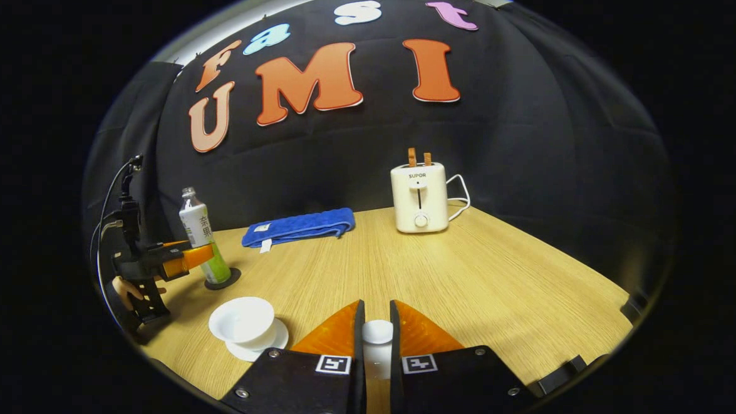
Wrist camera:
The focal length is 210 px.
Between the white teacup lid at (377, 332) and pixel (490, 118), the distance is 76 cm.
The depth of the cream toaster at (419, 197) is 43 cm.
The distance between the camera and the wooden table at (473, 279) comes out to 24 cm.
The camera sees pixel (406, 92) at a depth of 55 cm.
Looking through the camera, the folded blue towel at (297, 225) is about 57 cm away.
